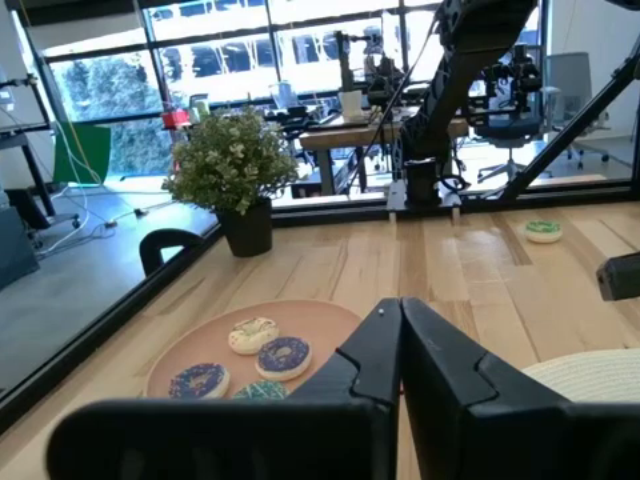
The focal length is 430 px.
<question>How far are the spot at pixel (450, 72) and the spot at pixel (255, 75) from each other (centimeters)?</question>
<answer>367.3 cm.</answer>
<question>Of the spot at pixel (99, 179) and the spot at pixel (567, 204), which lies nearer to the camera?</question>
<answer>The spot at pixel (567, 204).</answer>
<question>Estimate the true distance between the spot at pixel (99, 179) and the spot at pixel (202, 244). Answer in centimeters.</question>
<answer>380.5 cm.</answer>
<question>For this image, determine the depth of the spot at pixel (450, 72). Answer in centimeters.</question>
<answer>50.3 cm.</answer>
<question>How far away from the viewer does the spot at pixel (490, 112) sit (centimeters)?</question>
<answer>230.1 cm.</answer>
<question>Are the camera and the spot at pixel (255, 75) separated by more than 200 cm?</question>
<answer>Yes.</answer>
<question>Is the spot at pixel (430, 283) nearer to the point the photo was taken from than the spot at pixel (202, 244)?</question>
<answer>Yes.</answer>
<question>I'm wondering how far the spot at pixel (567, 204) is from the spot at pixel (430, 283). Answer in centimeters.</question>
<answer>35.2 cm.</answer>
